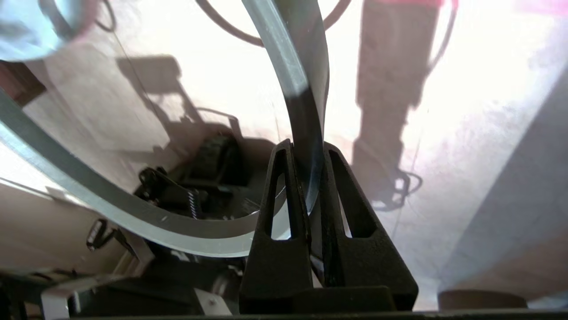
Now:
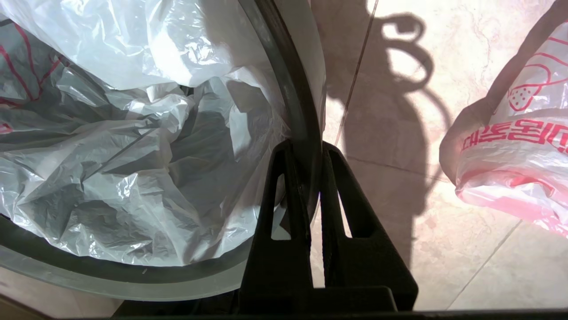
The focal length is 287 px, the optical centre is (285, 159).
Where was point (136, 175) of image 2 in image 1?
out of view
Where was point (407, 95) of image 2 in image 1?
out of view
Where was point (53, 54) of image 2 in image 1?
out of view
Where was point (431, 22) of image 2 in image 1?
out of view
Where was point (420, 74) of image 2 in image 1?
out of view
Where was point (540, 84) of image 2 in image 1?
out of view
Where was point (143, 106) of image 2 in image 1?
out of view
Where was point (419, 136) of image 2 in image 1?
out of view
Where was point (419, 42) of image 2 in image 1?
out of view
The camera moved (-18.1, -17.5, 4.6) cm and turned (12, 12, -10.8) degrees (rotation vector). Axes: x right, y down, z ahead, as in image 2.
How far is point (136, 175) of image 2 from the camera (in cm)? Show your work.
Same point in image 1: out of view, so can't triangulate
Estimated depth ~ 18.5 cm
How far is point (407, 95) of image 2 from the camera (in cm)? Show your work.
Same point in image 1: out of view, so can't triangulate
Estimated depth ~ 36.5 cm
